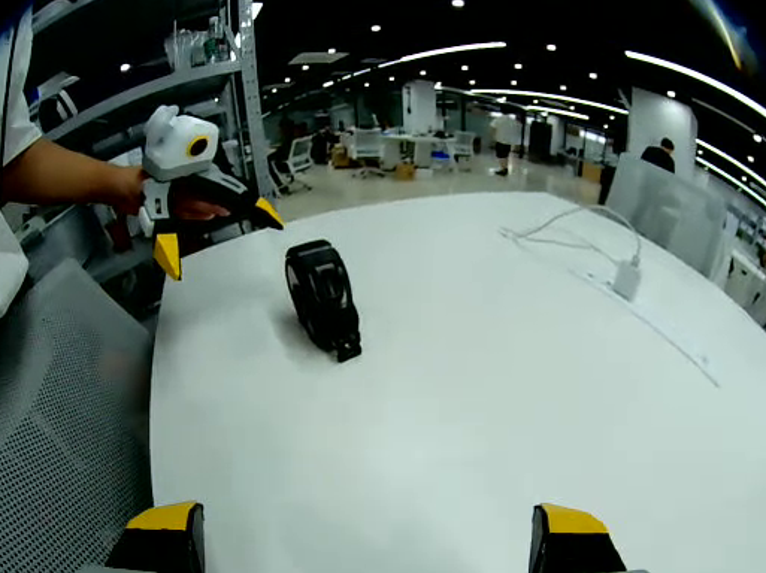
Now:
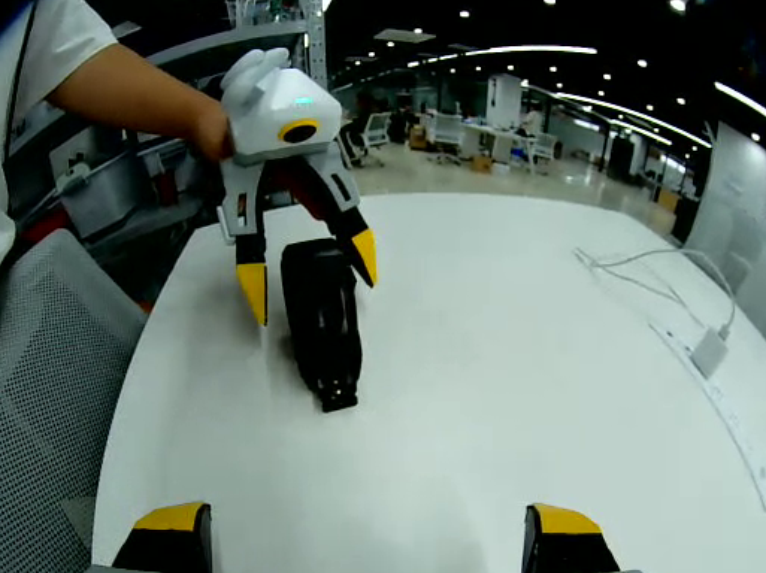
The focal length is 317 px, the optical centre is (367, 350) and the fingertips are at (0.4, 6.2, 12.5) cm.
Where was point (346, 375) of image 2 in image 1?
[349, 334]
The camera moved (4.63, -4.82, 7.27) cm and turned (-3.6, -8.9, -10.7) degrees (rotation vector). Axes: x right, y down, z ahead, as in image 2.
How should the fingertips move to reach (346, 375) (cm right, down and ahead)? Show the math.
Same point in image 1: (349, 334)
Lens distortion: small
Corrected for the turn = (349, 334) rotated by (3.6, 8.9, 10.7) degrees = (403, 315)
Parallax in y = 315 - 375 = -60 px
Pixels from centre = 315 - 350 = -35 px
Depth = (focal length * move down - pixels from centre * move ahead) / parallax = (317 * (-4.82) - (-35) * 7.27) / (-60) = (-1527.94 - (-254.45)) / (-60) = -1273.49 / (-60) = 21.2 cm
Right of the camera = (x - centre x) * depth / focal length = (346 - 367) * 21.2 / 317 = -1.4 cm
Down from the camera = (y - centre y) * depth / focal length = (375 - 350) * 21.2 / 317 = 1.7 cm
From the fingertips = (right, down, depth) - fingertips = (-1.4, 1.7, 21.2) - (0.4, 6.2, 12.5) = (-1.8, -4.5, 8.7) cm
Would the fingertips close on that exact spot? no
